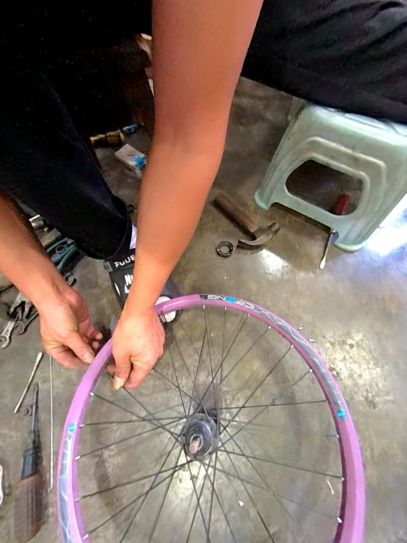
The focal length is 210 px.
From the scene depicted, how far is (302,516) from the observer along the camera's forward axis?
0.322 metres

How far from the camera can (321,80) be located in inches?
13.71

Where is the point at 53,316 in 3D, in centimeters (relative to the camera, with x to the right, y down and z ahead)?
(-24.8, 7.4, 34.9)

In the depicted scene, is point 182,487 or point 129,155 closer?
point 182,487

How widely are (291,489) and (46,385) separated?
0.467 meters

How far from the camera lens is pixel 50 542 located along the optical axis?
321mm

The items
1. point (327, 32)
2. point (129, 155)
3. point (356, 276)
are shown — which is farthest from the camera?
point (129, 155)

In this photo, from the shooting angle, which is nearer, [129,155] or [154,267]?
[154,267]

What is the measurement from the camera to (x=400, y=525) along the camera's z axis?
313 mm

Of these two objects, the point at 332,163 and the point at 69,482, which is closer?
the point at 69,482

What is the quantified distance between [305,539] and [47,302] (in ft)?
1.743

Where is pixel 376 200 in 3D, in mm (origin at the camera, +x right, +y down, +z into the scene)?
(314, -130, 386)

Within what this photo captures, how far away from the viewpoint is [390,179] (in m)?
0.360

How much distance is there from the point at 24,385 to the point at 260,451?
1.497 ft

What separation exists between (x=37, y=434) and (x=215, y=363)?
0.340m

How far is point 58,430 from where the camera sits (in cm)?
38.8

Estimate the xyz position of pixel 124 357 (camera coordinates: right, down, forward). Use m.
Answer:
(-0.121, 0.130, 0.324)

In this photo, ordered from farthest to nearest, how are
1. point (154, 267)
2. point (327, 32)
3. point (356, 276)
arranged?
point (356, 276)
point (327, 32)
point (154, 267)

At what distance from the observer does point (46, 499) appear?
34.3 cm

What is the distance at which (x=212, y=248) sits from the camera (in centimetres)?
50.8

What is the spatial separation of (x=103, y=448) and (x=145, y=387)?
11.4cm

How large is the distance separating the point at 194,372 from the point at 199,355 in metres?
0.032

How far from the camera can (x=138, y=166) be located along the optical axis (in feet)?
2.040
